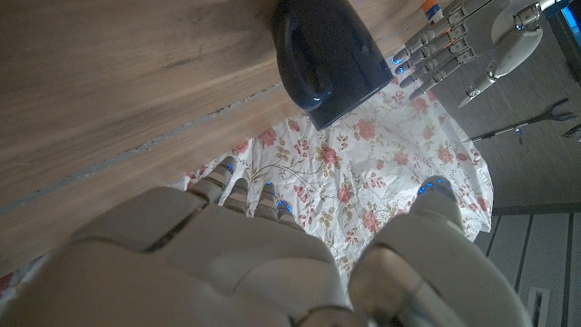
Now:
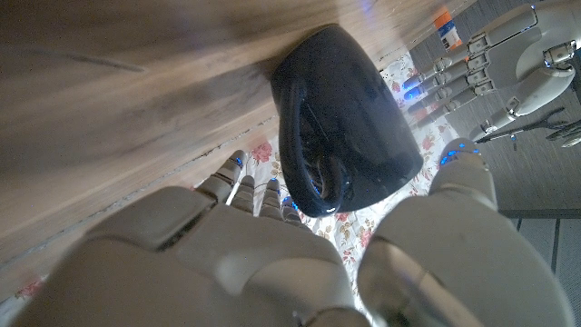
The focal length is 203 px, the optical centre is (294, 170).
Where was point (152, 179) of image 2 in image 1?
[175, 124]
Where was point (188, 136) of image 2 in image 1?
[207, 73]
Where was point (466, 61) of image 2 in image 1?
[447, 32]
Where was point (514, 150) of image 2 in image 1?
[520, 144]
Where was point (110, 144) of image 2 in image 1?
[156, 50]
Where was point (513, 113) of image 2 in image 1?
[493, 76]
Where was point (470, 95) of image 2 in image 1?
[454, 64]
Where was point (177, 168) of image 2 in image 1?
[195, 120]
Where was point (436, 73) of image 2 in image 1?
[421, 45]
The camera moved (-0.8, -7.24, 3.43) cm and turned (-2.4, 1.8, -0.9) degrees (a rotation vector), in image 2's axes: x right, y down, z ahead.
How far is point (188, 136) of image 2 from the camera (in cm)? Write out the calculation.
Match in image 1: (207, 73)
Lens distortion: small, but non-square pixels can throw off triangulation
Depth by eye ≈ 15.5 cm
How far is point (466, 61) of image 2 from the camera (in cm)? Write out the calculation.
Match in image 1: (447, 32)
Lens distortion: small, but non-square pixels can throw off triangulation
Depth by eye ≈ 31.2 cm
